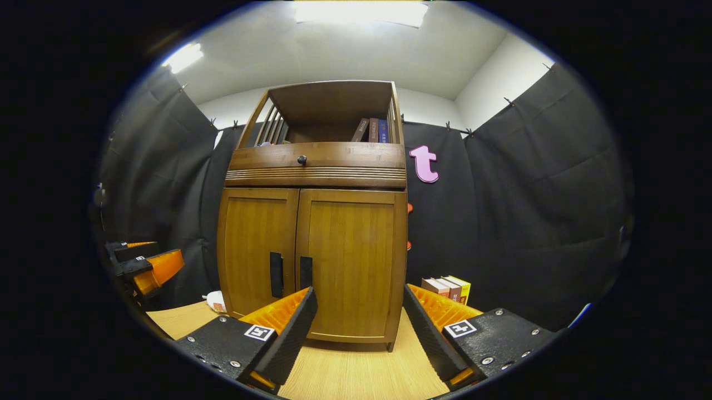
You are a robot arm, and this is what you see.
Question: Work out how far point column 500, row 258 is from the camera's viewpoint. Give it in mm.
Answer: About 784 millimetres

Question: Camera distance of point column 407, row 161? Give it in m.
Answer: About 1.122 metres

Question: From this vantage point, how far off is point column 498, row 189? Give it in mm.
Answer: About 897 millimetres

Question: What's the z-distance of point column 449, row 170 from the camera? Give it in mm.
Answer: About 1119 millimetres

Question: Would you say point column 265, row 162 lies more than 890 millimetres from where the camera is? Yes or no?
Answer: No

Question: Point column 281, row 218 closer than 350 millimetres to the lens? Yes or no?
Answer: No

